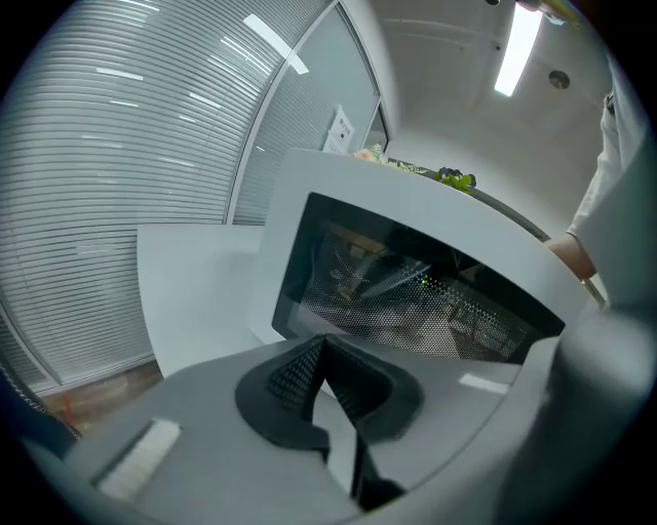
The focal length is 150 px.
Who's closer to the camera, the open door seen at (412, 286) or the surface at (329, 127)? The open door seen at (412, 286).
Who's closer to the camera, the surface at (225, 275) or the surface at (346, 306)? The surface at (346, 306).
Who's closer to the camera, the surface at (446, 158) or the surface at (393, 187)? The surface at (393, 187).
